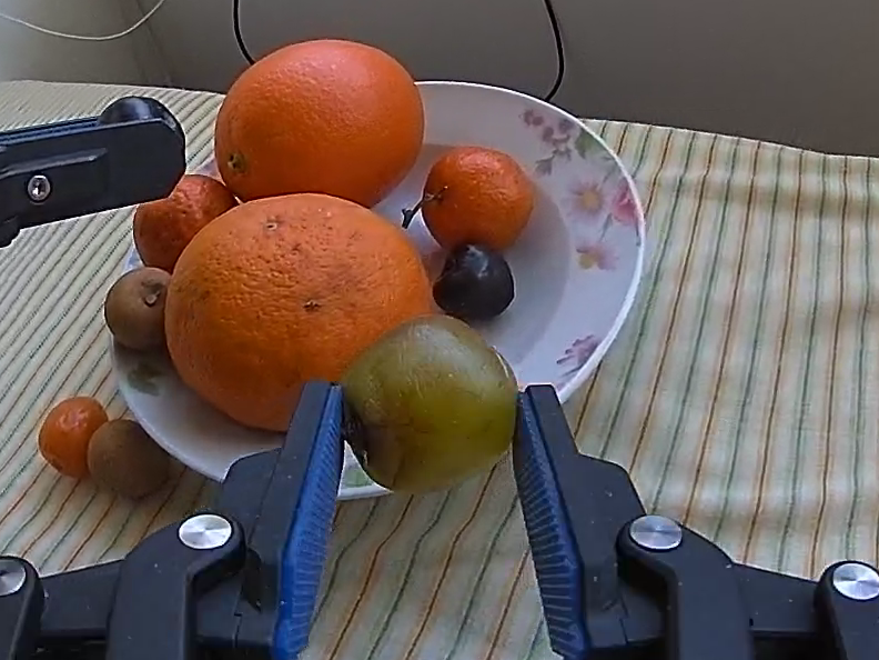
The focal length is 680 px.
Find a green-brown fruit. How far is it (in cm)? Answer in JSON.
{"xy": [434, 403], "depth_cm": 11.0}
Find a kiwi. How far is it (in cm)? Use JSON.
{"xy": [129, 457], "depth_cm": 18.5}
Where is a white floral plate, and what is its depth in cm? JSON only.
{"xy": [595, 207], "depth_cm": 21.4}
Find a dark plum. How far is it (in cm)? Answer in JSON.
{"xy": [475, 281], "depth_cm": 20.7}
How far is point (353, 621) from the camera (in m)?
0.15
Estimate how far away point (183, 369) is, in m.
0.17
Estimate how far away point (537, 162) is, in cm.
24.0
